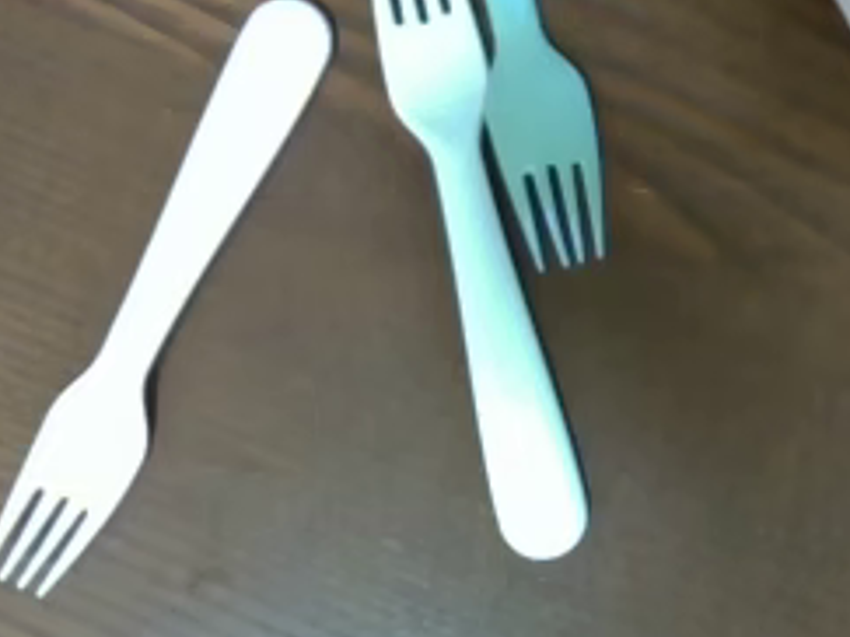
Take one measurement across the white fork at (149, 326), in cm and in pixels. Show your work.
Physical size ≈ 16.3 cm
Endpoints: (20, 584), (310, 5)
Size in the image = √((310 − 20)² + (584 − 5)²) = 648 px
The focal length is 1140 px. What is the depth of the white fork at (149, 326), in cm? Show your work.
Distance = focal length × physical size / size in the image = 1140 × 16.3 / 648 = 28.7 cm
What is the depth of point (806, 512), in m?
0.29
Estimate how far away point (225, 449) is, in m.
0.29
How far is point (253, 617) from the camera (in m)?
0.29
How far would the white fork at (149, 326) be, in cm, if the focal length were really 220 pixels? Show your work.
Distance = focal length × physical size / size in the image = 220 × 16.3 / 648 = 5.5 cm
